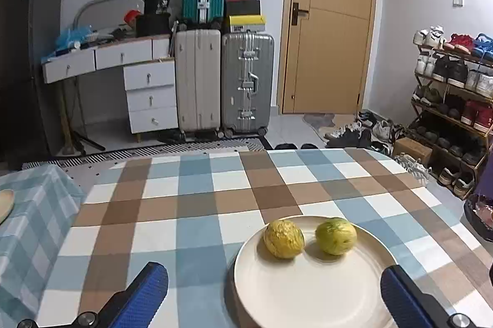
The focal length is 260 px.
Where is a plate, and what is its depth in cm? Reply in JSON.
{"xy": [317, 302], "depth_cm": 26.7}
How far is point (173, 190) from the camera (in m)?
0.436
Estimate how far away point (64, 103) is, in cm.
139.6
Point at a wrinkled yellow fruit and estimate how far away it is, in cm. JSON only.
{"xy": [283, 238], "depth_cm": 29.6}
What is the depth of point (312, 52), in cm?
210.2
